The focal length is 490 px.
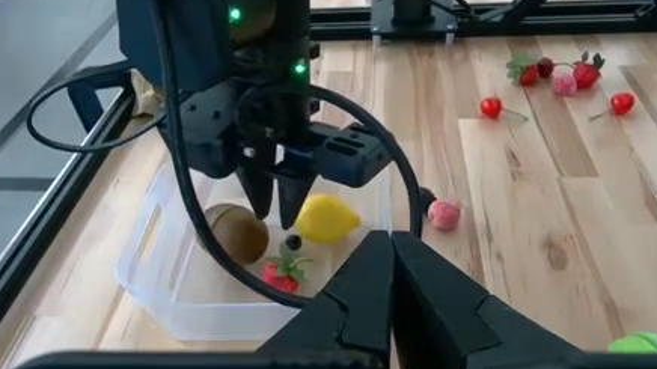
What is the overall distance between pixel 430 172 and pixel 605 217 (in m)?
0.170

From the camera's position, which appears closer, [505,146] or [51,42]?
[505,146]

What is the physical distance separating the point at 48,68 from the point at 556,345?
2974mm

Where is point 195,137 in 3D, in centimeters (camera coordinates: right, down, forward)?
(-8.4, -3.0, 31.3)

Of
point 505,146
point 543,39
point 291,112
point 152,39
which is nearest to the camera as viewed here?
point 152,39

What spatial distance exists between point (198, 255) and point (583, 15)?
0.654 meters

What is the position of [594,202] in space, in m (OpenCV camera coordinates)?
(0.255, 0.017, 0.454)

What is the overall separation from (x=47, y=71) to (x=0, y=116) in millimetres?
388

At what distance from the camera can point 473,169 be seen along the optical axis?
1.648 ft

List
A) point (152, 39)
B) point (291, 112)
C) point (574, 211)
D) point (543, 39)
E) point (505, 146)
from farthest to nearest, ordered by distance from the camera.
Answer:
point (543, 39) → point (505, 146) → point (574, 211) → point (291, 112) → point (152, 39)

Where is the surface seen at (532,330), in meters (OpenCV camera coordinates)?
(0.026, 0.019, 0.062)

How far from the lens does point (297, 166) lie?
337 millimetres

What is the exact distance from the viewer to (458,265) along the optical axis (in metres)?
0.416

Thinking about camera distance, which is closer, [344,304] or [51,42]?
[344,304]

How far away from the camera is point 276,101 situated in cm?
29.5

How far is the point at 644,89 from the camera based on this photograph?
583 millimetres

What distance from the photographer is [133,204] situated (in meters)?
0.503

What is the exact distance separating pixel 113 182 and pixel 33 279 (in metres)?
0.125

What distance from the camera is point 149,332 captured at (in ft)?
1.303

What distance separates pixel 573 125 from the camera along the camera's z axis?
542 millimetres

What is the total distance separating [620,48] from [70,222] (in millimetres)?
721

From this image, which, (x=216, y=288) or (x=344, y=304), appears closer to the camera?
(x=344, y=304)

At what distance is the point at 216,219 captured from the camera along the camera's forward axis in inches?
16.38
